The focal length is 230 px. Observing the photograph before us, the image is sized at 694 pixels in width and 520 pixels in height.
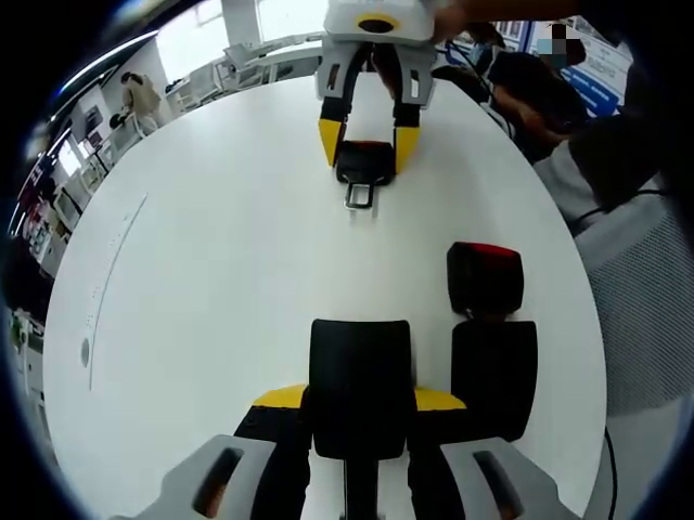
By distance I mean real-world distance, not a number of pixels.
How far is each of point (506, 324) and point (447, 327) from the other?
4.3 cm

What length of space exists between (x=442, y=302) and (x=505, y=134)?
33.7 centimetres

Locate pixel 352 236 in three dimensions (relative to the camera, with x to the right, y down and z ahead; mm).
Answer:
(-3, -31, 175)

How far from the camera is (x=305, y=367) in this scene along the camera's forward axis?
0.439 feet

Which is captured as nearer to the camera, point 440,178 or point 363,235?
point 363,235

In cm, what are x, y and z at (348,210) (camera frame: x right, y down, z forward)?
(-0.7, -5.5, 18.6)

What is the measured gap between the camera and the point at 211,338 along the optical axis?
14.1cm

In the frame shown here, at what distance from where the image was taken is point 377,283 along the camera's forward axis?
6.22 inches

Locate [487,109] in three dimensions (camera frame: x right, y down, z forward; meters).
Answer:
(0.567, -0.729, 0.684)

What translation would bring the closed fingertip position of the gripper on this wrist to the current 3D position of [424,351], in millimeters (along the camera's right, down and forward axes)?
(39, -11, 22)

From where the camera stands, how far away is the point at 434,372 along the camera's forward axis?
0.430ft

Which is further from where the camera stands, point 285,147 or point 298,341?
point 285,147

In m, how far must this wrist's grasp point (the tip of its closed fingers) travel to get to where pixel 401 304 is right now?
0.060

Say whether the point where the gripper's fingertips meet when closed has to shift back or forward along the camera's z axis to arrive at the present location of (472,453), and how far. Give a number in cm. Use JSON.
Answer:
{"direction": "back", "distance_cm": 6.9}

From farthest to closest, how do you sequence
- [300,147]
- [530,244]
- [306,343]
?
[300,147]
[530,244]
[306,343]

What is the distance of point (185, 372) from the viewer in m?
0.129

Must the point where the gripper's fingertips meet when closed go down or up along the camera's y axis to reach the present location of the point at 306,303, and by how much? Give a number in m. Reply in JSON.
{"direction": "up", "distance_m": 0.040}

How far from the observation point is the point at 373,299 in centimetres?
15.3

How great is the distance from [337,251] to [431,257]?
7.0 cm

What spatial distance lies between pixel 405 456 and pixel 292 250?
0.165 m

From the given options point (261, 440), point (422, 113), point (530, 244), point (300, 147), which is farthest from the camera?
point (422, 113)

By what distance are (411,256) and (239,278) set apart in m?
0.132

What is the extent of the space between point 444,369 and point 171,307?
0.718 feet

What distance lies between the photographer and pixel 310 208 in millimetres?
188

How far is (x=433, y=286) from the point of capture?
15.6 centimetres

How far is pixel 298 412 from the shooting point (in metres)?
0.078

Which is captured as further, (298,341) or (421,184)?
(421,184)
